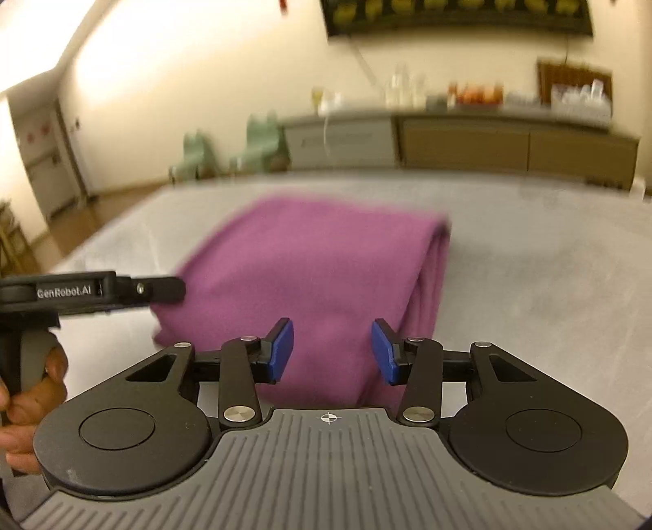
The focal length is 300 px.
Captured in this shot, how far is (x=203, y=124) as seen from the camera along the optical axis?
7.219ft

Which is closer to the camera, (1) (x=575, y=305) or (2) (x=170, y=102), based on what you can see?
(1) (x=575, y=305)

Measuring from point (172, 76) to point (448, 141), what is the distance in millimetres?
2332

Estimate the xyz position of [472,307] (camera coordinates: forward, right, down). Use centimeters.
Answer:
(23.4, 11.6, 3.9)

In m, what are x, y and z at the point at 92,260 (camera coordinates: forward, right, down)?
(0.448, -0.470, -0.001)

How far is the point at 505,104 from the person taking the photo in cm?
112.8

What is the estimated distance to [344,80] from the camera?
1.57 metres

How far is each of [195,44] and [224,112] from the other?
0.67 m

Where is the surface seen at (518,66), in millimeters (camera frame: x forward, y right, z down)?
(1090, 933, -989)

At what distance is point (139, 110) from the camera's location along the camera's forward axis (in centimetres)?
237.3

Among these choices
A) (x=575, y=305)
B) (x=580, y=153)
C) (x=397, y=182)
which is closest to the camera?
(x=575, y=305)

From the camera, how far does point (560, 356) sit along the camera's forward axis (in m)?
0.17

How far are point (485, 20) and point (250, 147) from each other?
1703 mm

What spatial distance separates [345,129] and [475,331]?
4.519 ft

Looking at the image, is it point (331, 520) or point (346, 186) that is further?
point (346, 186)

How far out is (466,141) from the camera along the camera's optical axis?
1.14 meters

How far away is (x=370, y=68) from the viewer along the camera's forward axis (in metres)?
1.47

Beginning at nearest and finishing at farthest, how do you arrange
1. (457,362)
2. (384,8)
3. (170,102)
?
(457,362) < (384,8) < (170,102)

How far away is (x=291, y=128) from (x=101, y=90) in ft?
10.05

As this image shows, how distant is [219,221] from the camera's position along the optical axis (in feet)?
1.47

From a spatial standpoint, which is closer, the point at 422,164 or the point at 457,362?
the point at 457,362

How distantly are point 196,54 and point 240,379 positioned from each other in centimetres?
262.1

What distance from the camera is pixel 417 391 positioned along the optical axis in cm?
6.7
